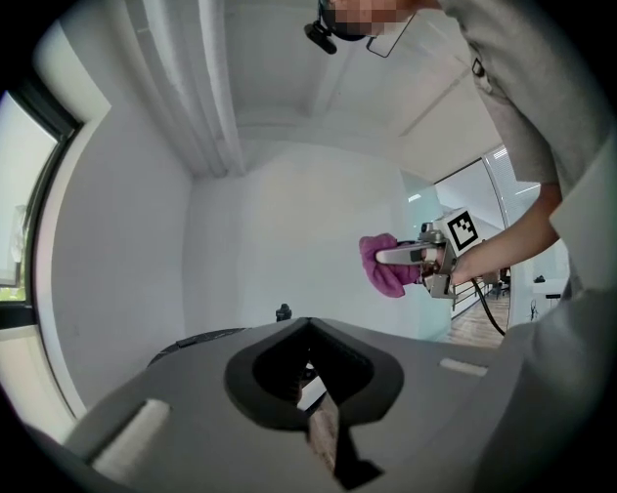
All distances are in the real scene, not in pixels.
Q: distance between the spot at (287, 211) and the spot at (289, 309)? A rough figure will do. About 0.8m apart.
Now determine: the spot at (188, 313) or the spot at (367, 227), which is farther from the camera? Looks like the spot at (367, 227).
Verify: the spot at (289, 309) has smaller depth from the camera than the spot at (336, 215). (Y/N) Y.
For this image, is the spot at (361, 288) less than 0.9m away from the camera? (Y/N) N.
